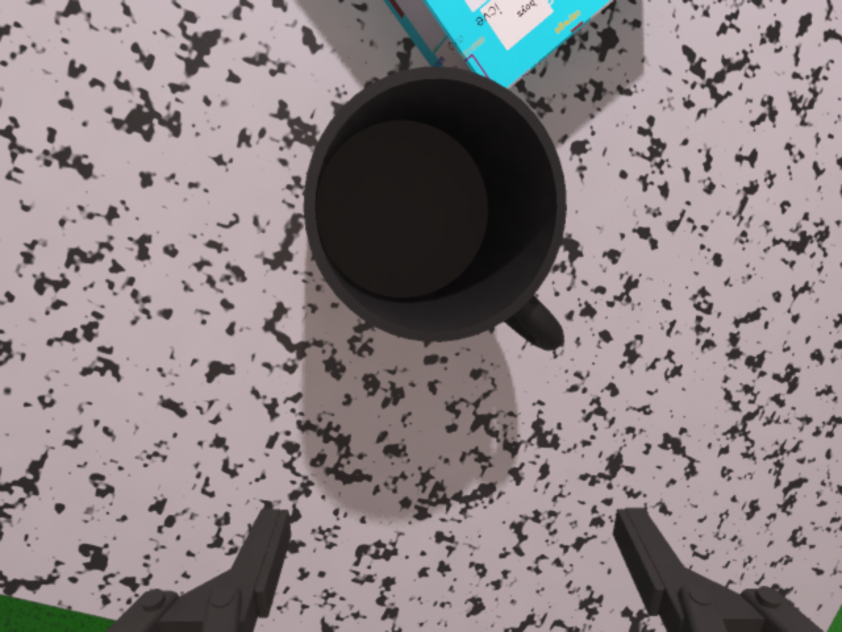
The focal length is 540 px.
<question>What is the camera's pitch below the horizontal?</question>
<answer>75 degrees</answer>
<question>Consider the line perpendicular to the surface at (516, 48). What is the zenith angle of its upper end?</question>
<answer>0 degrees</answer>
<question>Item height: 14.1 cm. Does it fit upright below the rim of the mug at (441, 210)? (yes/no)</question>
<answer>no</answer>
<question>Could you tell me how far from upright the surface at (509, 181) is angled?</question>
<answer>1 degree</answer>
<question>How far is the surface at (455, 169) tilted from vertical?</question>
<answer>90 degrees</answer>
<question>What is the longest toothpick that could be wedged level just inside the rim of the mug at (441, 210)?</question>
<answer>7.4 cm</answer>
